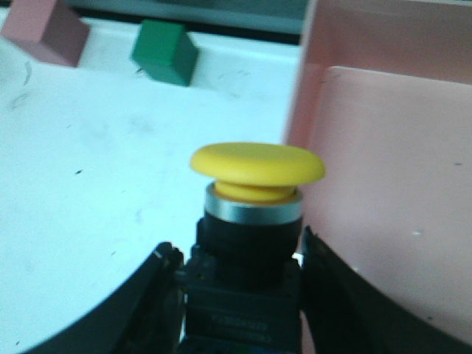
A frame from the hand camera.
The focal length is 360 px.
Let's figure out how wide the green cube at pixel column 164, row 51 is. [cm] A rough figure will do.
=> About 7 cm, judging by the image.
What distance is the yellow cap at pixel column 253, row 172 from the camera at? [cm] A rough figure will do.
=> Looks like 9 cm.
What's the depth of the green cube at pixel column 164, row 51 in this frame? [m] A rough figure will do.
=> 0.37 m, roughly.
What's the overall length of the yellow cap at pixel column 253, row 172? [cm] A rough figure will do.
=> Probably 3 cm.
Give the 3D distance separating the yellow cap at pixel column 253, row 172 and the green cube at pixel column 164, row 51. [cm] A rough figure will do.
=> The distance is about 31 cm.
